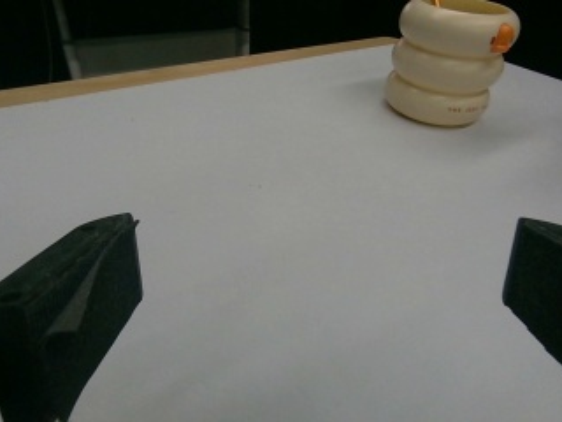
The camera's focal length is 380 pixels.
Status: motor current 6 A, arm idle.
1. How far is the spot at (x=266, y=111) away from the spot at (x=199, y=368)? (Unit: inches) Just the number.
10.5
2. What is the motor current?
The motor current is 6 A.
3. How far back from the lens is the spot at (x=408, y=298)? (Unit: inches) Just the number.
8.1
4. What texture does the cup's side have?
Stacked, rounded rings
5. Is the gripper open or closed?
The gripper is open, with its fingers wide apart.
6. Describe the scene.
A mostly bare white tabletop with a light wood-coloured edge fills the view. A cream, ringed cup-like container with an orange detail stands near the top right, and two dark gripper fingers reach in from the left and right. The background beyond the table is mostly dark.
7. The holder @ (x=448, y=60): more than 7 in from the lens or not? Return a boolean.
true
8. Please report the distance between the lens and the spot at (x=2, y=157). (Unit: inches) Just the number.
11.0
